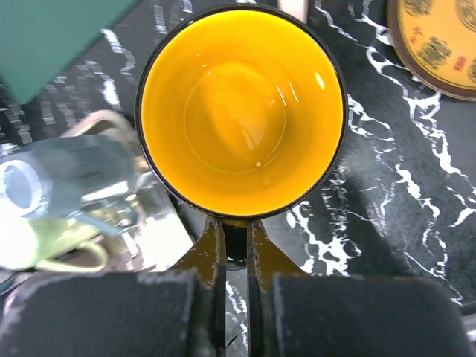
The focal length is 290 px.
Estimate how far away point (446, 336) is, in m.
0.030
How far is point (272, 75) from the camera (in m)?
0.141
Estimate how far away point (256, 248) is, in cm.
9.6
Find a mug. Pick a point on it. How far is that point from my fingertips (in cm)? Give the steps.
Where the fingertips would meet: at (237, 219), depth: about 14.9 cm
Mug: at (242, 100), depth: about 14.8 cm
Ahead = object depth - fingertip depth = 14.8 - 14.9 = -0.1 cm
Right of the fingertips: about 0.2 cm
Down from the fingertips: about -6.1 cm
Distance = sqrt(ahead^2 + right^2 + down^2) = sqrt((-0.1)^2 + 0.2^2 + (-6.1)^2) = 6.1 cm
